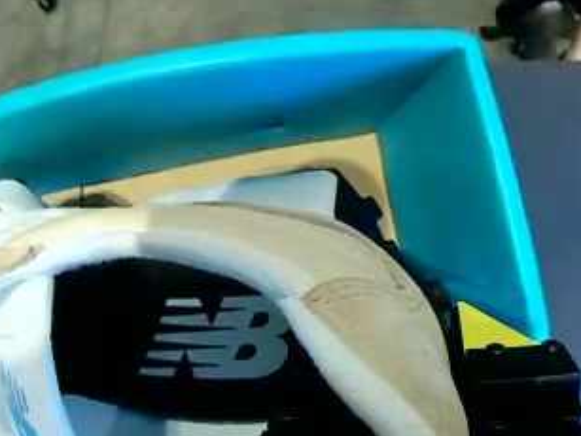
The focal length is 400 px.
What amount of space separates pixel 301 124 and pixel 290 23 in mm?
990

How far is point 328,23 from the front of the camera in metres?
1.07

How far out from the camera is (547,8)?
103.3cm

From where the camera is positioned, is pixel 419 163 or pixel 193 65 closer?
pixel 193 65

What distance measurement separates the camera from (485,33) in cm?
108.3

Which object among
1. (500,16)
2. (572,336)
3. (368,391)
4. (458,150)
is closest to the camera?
(368,391)

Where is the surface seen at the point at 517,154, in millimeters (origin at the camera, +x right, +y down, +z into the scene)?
(177, -48, 274)

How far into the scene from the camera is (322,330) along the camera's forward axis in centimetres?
7.2

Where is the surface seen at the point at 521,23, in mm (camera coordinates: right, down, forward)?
(743, -655, 1052)

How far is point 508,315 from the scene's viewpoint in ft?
0.45

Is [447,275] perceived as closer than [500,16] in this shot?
Yes

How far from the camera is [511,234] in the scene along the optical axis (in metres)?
0.12

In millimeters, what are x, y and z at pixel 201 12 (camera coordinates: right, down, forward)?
(-304, -574, 1057)

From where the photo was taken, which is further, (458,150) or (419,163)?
(419,163)

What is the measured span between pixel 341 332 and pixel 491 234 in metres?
0.10

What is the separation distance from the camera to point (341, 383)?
70mm

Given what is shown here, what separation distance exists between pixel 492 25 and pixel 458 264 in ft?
4.17

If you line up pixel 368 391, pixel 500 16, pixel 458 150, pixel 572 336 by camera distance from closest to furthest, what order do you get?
pixel 368 391 → pixel 458 150 → pixel 572 336 → pixel 500 16

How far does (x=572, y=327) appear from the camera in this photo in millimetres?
266

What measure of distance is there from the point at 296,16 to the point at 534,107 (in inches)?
37.45

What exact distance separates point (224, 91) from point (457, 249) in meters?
0.12

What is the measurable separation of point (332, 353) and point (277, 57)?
0.10 meters

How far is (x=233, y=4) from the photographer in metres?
1.06
